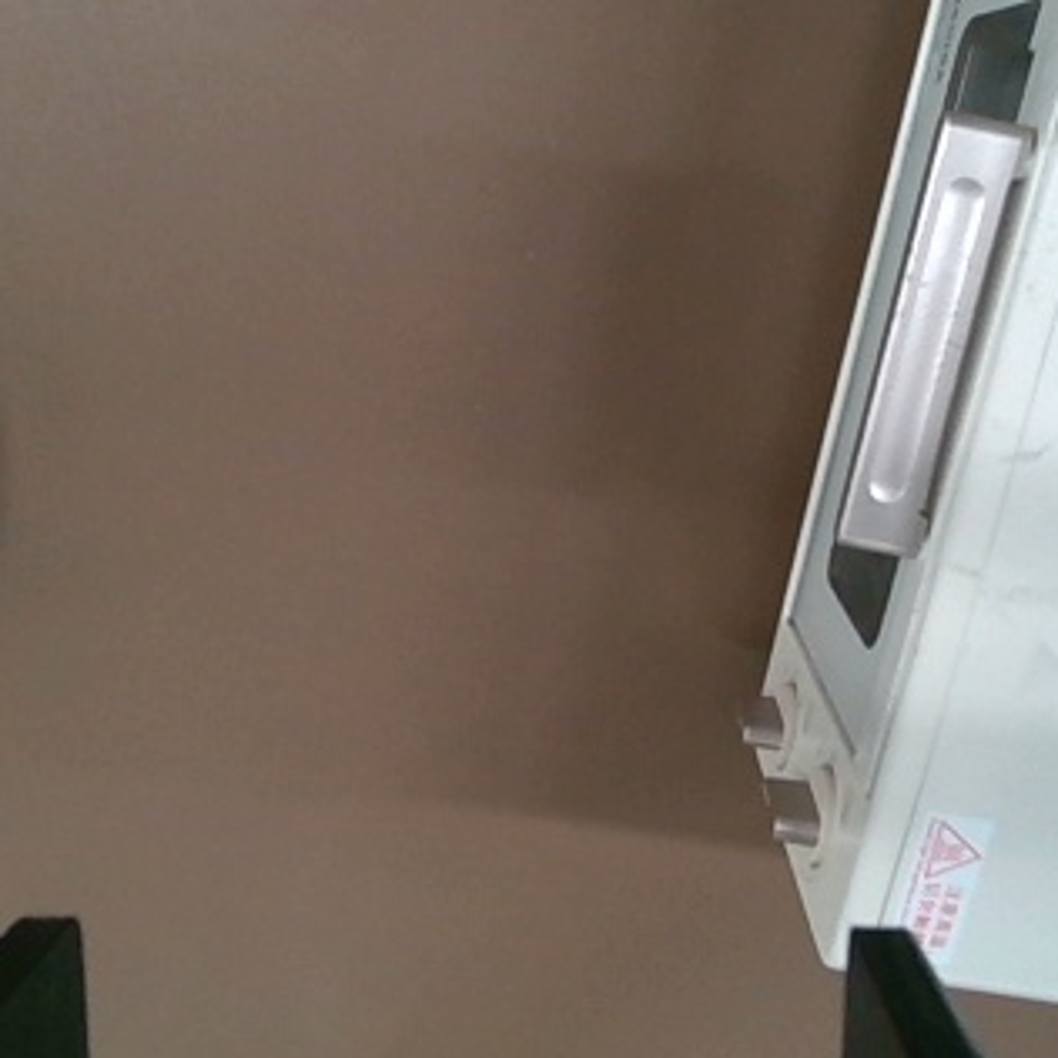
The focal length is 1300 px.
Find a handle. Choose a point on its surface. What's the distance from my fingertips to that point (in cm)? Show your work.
Where the fingertips would meet: at (489, 927), depth ≈ 15.5 cm
Handle: at (975, 162), depth ≈ 37.3 cm
Forward = object depth − fingertip depth = 37.3 − 15.5 = 21.8 cm
Right of the fingertips ≈ 12.7 cm
Down from the fingertips ≈ -14.7 cm
Straight-line distance = √(forward² + right² + down²) = √(21.8² + 12.7² + (-14.7)²) = 29.2 cm
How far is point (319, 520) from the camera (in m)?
0.593
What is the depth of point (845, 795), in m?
0.438
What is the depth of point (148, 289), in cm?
56.2
